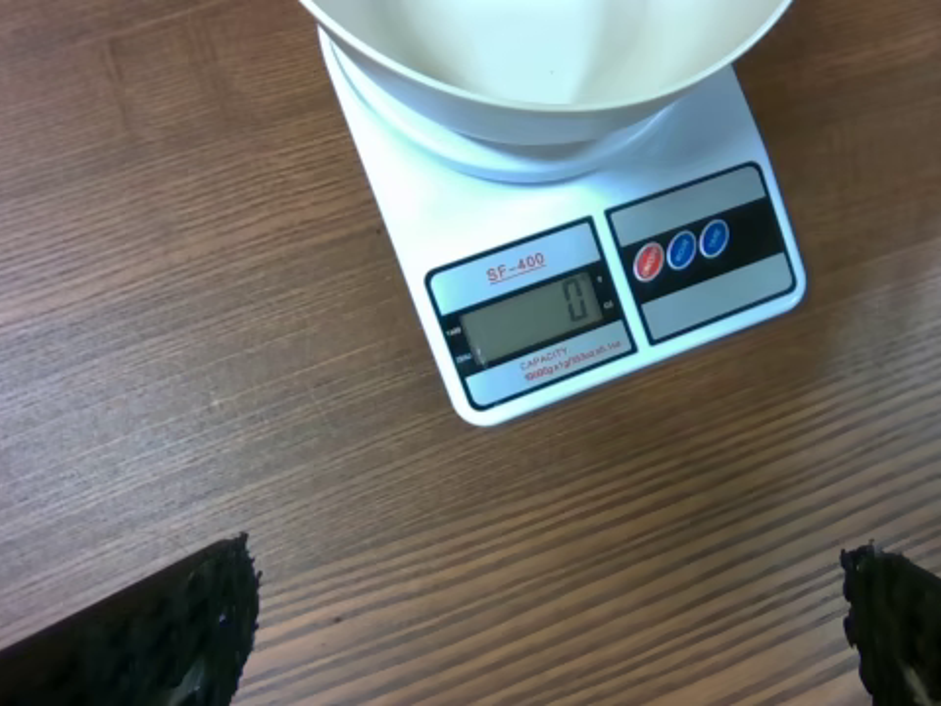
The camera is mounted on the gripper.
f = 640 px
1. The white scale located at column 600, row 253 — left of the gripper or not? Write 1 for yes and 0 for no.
0
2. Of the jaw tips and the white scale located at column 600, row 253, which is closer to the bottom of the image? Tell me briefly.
The jaw tips are closer to the bottom edge than the white scale located at column 600, row 253.
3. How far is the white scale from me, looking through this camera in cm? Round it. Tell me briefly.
Close to 24 cm.
